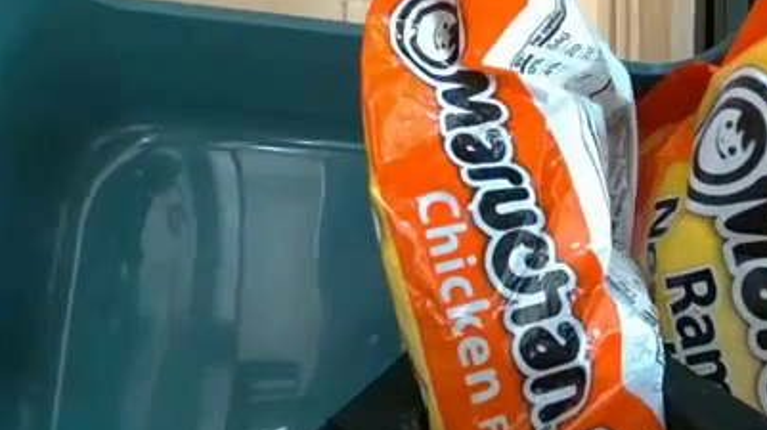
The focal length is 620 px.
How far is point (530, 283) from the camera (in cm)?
7.8
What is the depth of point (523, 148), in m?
0.081
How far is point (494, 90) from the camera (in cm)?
8.3
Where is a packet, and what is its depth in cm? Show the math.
Pixel: (498, 85)
Endpoints: (388, 279), (626, 251)
Span in the image = √((626 − 388)² + (279 − 251)²) = 240 px
Actual span ≈ 3.3 cm
Distance = focal length × actual span ÷ span in the image = 620 × 3.3 ÷ 240 = 8.5 cm
